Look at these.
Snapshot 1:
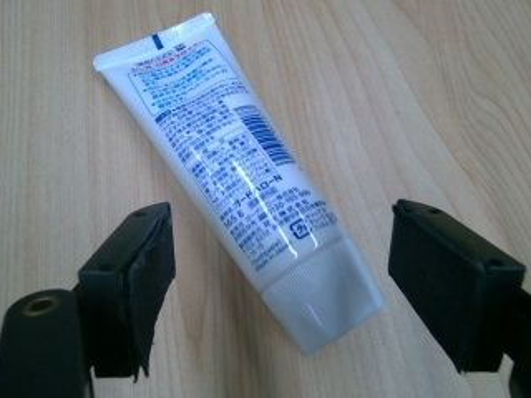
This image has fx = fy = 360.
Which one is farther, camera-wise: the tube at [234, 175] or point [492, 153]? point [492, 153]
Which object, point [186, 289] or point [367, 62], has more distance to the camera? point [367, 62]
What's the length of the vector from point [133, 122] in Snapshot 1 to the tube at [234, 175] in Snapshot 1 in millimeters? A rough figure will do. 68 millimeters
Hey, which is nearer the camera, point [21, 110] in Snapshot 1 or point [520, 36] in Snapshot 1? point [21, 110] in Snapshot 1
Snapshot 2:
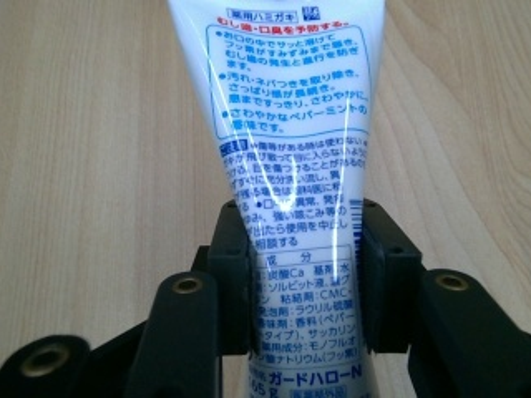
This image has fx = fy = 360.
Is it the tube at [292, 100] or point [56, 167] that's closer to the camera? the tube at [292, 100]
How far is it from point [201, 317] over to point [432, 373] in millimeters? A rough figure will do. 44 millimeters
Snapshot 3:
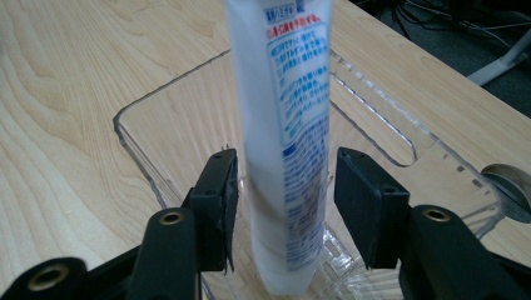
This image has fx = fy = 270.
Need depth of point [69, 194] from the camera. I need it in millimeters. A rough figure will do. 201 millimeters
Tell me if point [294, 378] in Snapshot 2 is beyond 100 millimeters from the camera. no
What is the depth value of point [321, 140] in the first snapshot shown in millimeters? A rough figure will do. 172 millimeters
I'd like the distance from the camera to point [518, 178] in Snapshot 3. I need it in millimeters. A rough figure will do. 227 millimeters
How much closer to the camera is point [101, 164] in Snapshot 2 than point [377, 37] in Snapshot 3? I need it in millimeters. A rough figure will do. 133 millimeters
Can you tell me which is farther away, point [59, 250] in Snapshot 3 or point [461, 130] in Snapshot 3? point [461, 130] in Snapshot 3
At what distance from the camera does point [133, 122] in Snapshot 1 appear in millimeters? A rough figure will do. 165 millimeters
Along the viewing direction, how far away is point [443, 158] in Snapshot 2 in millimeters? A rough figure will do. 186 millimeters
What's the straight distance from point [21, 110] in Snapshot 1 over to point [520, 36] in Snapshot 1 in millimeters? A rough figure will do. 261 millimeters
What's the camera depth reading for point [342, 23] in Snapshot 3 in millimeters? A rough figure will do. 324 millimeters
